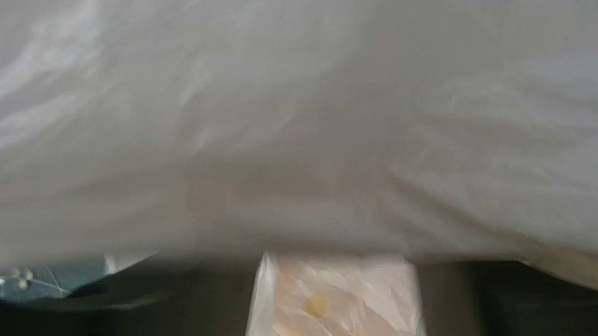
Give me the range from the camera to the spot at pixel [333, 139]. Round it.
6 inches

Is the separation between the bag near [336, 71] and the camera under 4 inches? Reply YES or NO.
NO

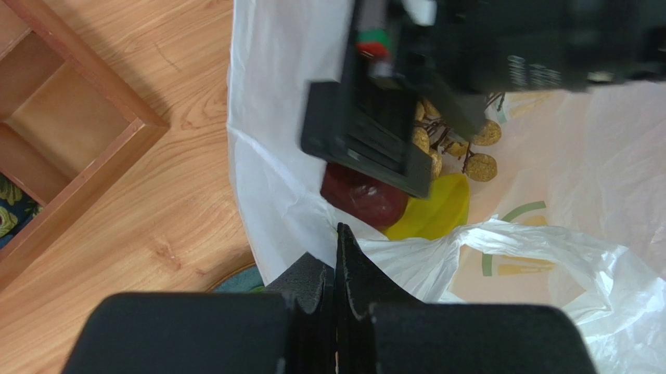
Give me the range from the camera to the spot at pixel [537, 208]. Round it.
12 inches

Is the separation between the spot at pixel [78, 20] and the camera under 6.8 inches? Reply YES or NO.
NO

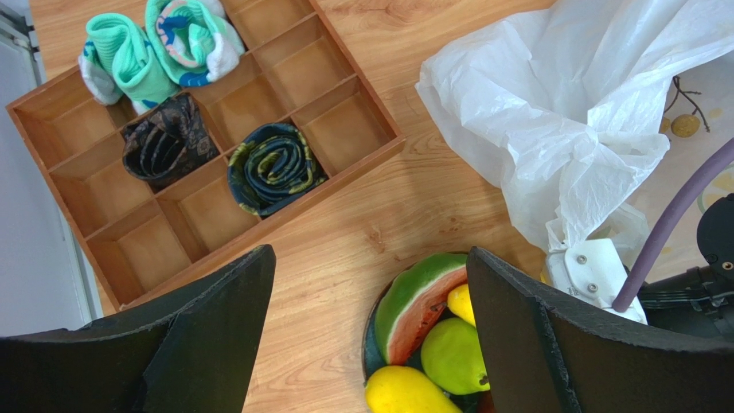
Give me the range from the camera to the watermelon slice near [413, 301]. Round it.
14 inches

Is the separation between the spot at pixel [315, 202] and the camera under 30 inches? Reply YES or NO.
YES

